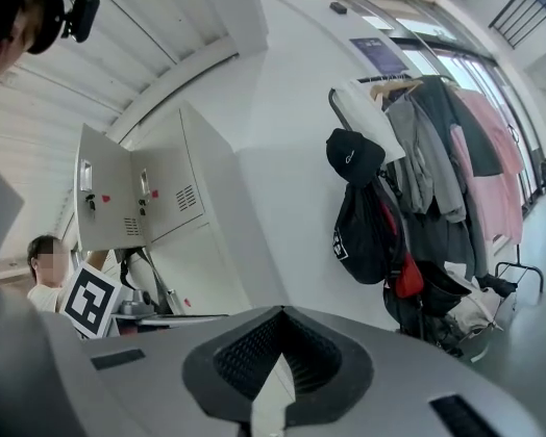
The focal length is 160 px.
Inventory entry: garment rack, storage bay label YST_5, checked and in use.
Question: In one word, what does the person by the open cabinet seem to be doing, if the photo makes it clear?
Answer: Unclear

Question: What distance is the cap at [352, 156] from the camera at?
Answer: about 19.5 inches

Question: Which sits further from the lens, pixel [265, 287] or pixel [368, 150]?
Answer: pixel [265, 287]

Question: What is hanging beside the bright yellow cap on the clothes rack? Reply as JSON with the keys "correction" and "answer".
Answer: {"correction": "The cap is black, not bright yellow.", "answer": "Clothes and bags are hanging beside it."}

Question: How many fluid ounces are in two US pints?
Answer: 32 US fluid ounces

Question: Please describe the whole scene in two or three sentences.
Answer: A tilted wide-angle view shows a white room with clothes, a cap and bags hanging on a rack to the right. On the left is a pale metal cabinet with a door open, and near it a person with a blurred face beside a black-and-white square marker. Part of a gripper fills the bottom of the view.

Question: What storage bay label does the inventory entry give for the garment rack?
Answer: The storage bay label for the garment rack is YST_5.

